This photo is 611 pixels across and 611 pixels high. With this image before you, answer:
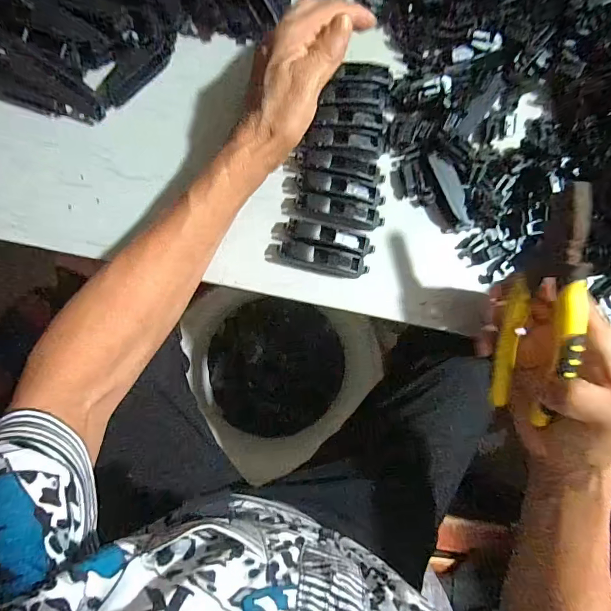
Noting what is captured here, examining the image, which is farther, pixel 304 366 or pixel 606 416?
pixel 304 366

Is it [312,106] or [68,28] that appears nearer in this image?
[312,106]

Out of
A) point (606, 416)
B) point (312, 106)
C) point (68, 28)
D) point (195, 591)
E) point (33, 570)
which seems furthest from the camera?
point (68, 28)

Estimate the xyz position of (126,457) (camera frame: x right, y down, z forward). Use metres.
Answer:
(-0.181, 0.153, 0.399)

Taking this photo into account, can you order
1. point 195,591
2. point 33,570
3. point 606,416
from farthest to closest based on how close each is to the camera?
1. point 606,416
2. point 195,591
3. point 33,570

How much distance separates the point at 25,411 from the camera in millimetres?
229

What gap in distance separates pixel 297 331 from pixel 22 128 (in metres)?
0.582

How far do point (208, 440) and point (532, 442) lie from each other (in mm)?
339

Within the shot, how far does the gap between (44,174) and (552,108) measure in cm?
43.5

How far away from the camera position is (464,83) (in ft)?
1.085

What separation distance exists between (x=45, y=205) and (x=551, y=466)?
0.433 m

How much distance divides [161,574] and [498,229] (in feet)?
1.116

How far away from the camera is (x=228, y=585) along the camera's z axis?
211 millimetres

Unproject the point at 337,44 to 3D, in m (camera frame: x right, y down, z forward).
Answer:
(0.021, -0.175, 0.266)

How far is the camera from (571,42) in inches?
12.95

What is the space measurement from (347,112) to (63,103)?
0.233 meters

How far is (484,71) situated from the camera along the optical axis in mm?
332

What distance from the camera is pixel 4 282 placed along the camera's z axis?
95.8 cm

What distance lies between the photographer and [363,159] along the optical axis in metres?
0.332

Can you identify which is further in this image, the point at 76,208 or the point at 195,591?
the point at 76,208

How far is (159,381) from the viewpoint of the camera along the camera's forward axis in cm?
43.7

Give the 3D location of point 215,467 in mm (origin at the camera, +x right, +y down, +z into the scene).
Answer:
(-106, 191, 465)

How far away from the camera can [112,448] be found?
1.284 ft
